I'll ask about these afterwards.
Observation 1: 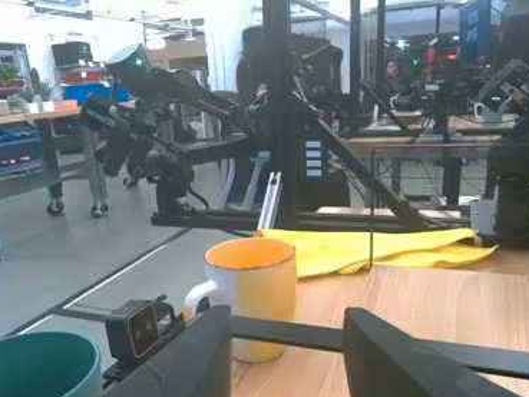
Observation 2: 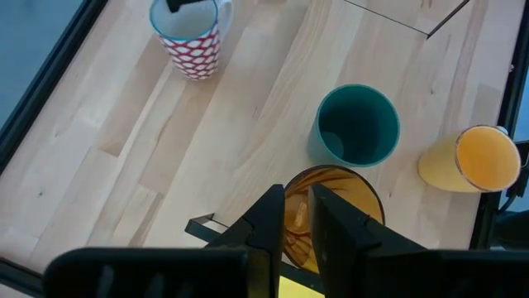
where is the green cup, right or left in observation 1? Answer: left
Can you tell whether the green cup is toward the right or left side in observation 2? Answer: right
